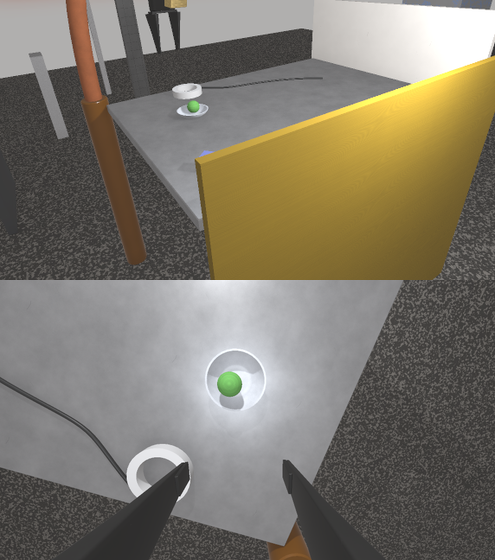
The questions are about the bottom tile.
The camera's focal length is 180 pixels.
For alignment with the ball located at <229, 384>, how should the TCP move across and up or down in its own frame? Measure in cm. 1.8 centimetres left / 5.8 centimetres up
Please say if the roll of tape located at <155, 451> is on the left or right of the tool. left
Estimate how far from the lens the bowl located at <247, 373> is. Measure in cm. 31.1 centimetres
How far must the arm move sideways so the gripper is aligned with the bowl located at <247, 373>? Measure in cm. 0.9 centimetres right
